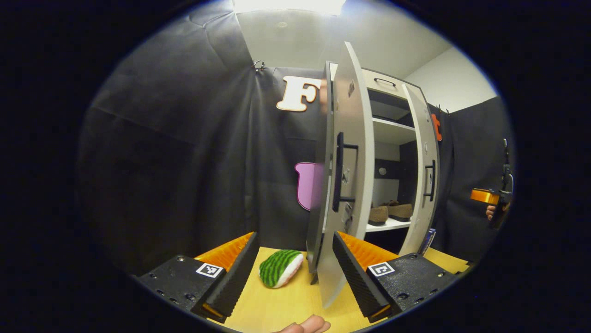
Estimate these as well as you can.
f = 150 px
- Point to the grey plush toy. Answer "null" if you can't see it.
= null
- How far does the shoe cabinet at column 392, row 132 lie from the point of view of this shot? (Unit: centimeters)
Answer "null" if you can't see it.
= 55.5
- From this vantage point, how far off is the spot at column 279, row 198? (Unit: centimeters)
= 82.7
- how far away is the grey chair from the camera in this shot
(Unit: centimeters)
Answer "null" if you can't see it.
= null
- depth from camera for the green striped toy
(Unit: centimeters)
Answer "null" if you can't see it.
= 44.6
